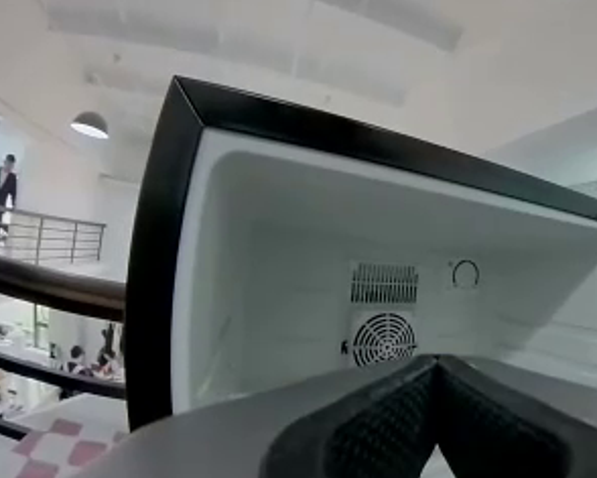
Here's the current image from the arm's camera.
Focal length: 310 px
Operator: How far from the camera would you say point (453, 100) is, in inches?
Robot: Depth: 109.2 in.
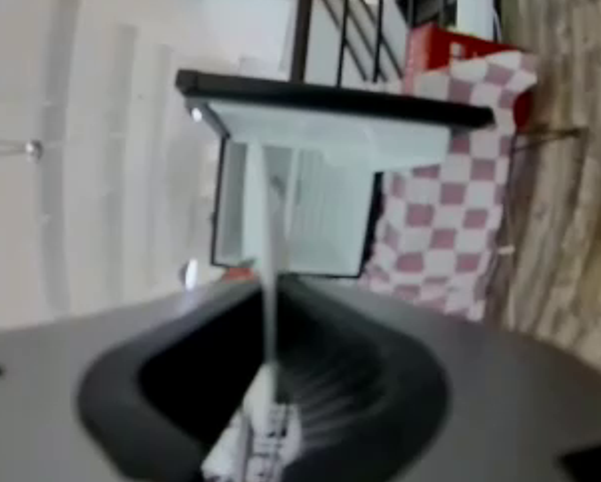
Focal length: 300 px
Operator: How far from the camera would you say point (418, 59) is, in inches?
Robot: Depth: 40.1 in.
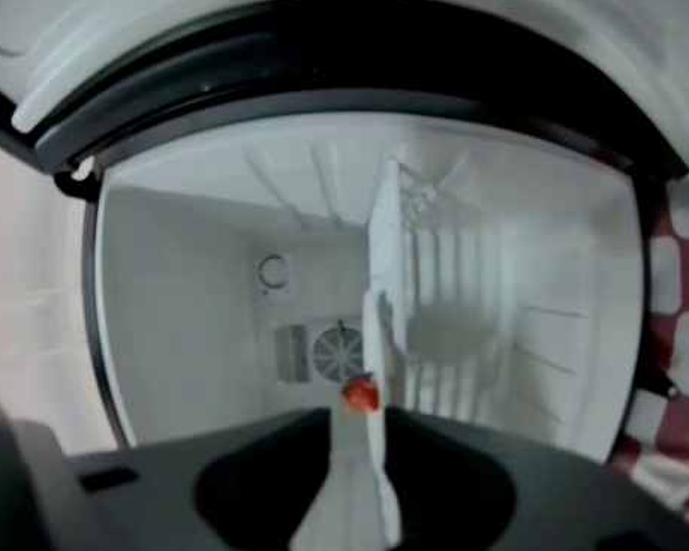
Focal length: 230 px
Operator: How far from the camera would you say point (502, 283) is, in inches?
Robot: Depth: 11.7 in.
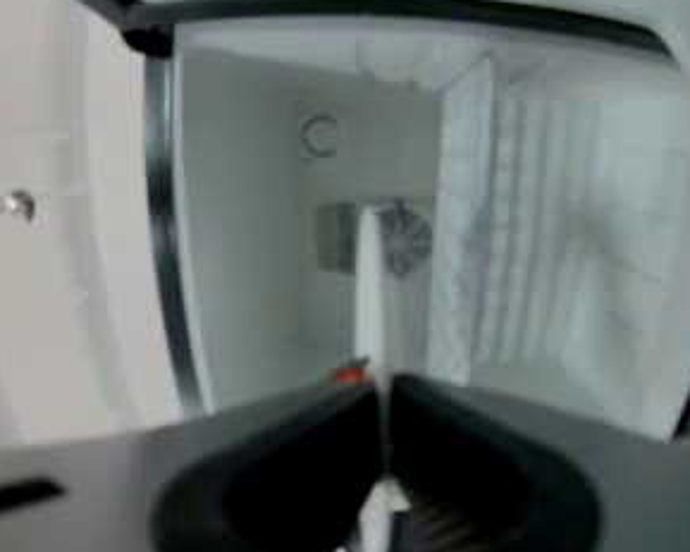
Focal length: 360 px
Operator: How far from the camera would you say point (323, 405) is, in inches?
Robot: Depth: 3.7 in.
